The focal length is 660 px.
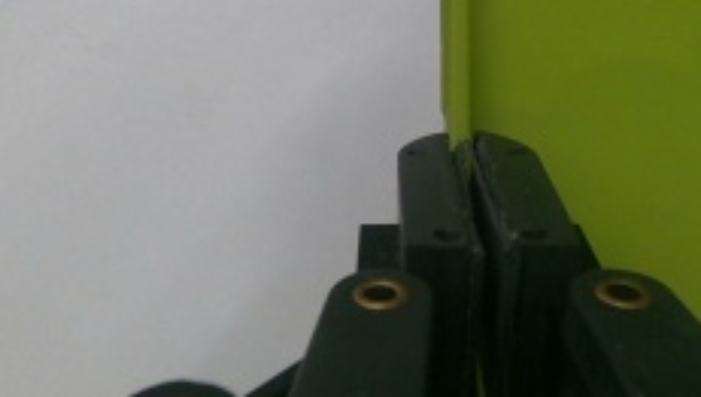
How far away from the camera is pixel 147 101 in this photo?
0.290m

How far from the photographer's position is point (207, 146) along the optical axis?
265 mm

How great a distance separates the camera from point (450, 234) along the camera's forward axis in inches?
3.09

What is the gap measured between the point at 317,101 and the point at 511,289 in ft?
0.634

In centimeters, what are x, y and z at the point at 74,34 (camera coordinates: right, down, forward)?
(-13.7, -8.2, 33.1)

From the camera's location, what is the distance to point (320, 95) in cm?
26.1

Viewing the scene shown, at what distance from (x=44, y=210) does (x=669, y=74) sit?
24.5 centimetres

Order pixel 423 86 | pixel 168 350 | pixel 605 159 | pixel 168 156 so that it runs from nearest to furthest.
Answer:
pixel 605 159 < pixel 168 350 < pixel 423 86 < pixel 168 156

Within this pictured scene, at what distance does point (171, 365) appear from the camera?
0.726ft

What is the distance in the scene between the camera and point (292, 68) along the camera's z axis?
0.274 metres

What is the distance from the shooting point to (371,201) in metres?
0.229

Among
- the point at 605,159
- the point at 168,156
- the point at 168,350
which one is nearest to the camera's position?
the point at 605,159

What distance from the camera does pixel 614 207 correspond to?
0.328 feet

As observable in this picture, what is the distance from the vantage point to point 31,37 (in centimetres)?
34.1

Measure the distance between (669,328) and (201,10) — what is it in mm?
287

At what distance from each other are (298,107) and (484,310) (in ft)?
0.624

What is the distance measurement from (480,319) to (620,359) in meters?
0.024

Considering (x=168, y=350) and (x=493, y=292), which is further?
(x=168, y=350)

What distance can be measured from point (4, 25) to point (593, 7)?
13.11 inches

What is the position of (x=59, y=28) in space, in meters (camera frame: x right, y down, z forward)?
(-0.147, -0.087, 0.338)

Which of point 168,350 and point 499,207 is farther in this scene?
point 168,350

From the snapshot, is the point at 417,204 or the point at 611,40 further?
the point at 611,40

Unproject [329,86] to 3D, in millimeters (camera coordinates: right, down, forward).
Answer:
(-8, -45, 262)
